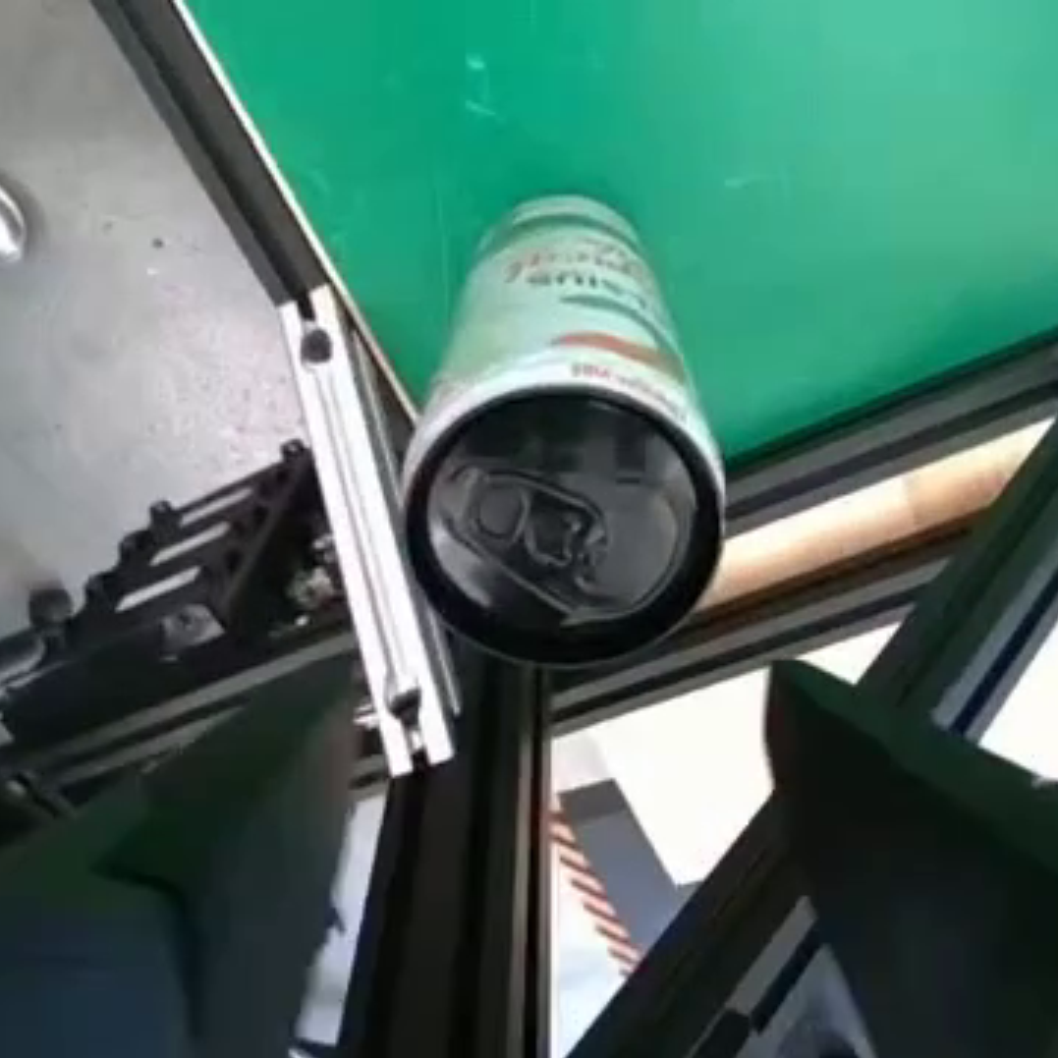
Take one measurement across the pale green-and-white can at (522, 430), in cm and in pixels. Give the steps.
Physical size ≈ 4.5 cm
Edge pixels: (417, 430), (711, 430)
Size in pixels = 711 − 417 = 294 px
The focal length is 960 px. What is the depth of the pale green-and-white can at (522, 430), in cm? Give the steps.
Distance = focal length × physical size ÷ size in pixels = 960 × 4.5 ÷ 294 = 14.7 cm
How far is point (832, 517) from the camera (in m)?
0.31
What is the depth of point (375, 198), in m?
0.27
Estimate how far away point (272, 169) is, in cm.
27.2
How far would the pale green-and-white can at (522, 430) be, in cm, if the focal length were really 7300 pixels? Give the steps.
Distance = focal length × physical size ÷ size in pixels = 7300 × 4.5 ÷ 294 = 111.7 cm
